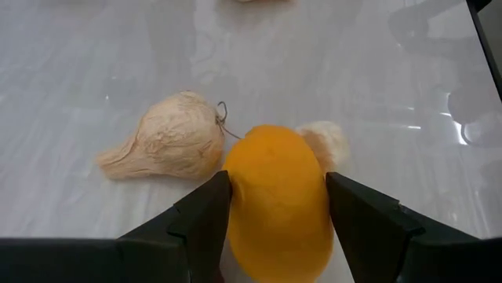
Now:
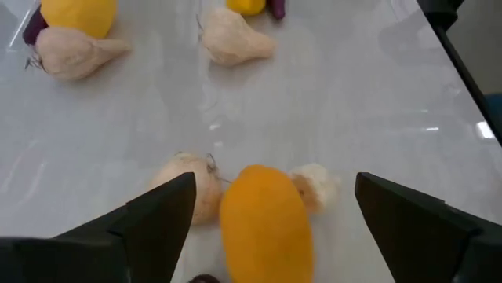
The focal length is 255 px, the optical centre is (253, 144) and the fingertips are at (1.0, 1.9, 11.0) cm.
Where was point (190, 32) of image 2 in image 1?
out of view
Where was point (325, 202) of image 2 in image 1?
[339, 162]
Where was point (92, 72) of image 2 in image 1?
out of view
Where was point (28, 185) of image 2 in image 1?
out of view
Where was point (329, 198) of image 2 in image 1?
[342, 159]
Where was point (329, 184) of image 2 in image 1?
[344, 143]
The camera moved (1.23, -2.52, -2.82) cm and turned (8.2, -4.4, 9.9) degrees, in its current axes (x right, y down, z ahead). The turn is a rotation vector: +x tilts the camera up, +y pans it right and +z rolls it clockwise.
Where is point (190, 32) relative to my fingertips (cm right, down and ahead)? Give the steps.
Match in image 1: out of view, so can't triangulate
Estimated depth ~ 25.1 cm
Right of the camera = (x - centre x) * depth / focal length = (190 - 253) * 25.1 / 255 = -6.2 cm
Down from the camera = (y - centre y) * depth / focal length = (32 - 144) * 25.1 / 255 = -11.0 cm
From the fingertips = (right, down, depth) - fingertips = (-6.2, -11.0, 25.1) - (1.0, 1.9, 11.0) = (-7.2, -12.9, 14.1) cm
Would closing now pinch that exact spot? no
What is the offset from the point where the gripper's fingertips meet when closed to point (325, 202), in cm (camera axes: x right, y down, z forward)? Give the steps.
Match in image 1: (339, 162)
Lens distortion: small
Corrected for the turn = (339, 162) rotated by (-8.2, 4.4, -9.9) degrees = (368, 183)
Shift in x = 368 - 325 = 43 px
Pixels from centre = 368 - 253 = 115 px
Depth = (focal length * move right - pixels from centre * move ahead) / shift = (255 * 1.23 - 115 * (-2.82)) / 43 = (313.65 - (-324.3)) / 43 = 637.95 / 43 = 14.8 cm
Right of the camera = (x - centre x) * depth / focal length = (325 - 253) * 14.8 / 255 = 4.2 cm
Down from the camera = (y - centre y) * depth / focal length = (202 - 144) * 14.8 / 255 = 3.4 cm
From the fingertips = (right, down, depth) - fingertips = (4.2, 3.4, 14.8) - (1.0, 1.9, 11.0) = (3.2, 1.5, 3.8) cm
Would closing now pinch that exact spot? no
